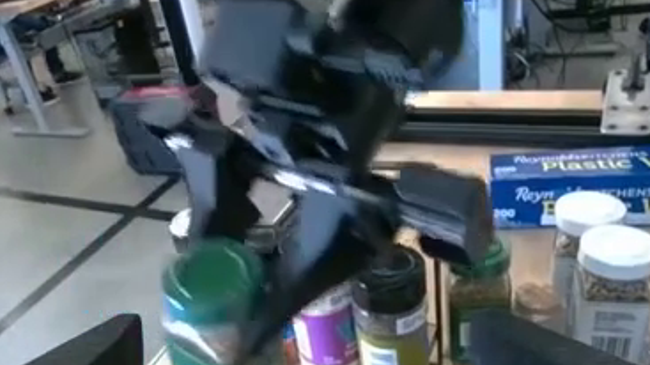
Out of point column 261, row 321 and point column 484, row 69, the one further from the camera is point column 484, row 69.
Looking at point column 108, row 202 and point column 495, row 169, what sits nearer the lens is point column 495, row 169.
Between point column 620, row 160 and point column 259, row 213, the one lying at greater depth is point column 620, row 160.
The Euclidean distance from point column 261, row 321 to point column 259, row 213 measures 8 centimeters.
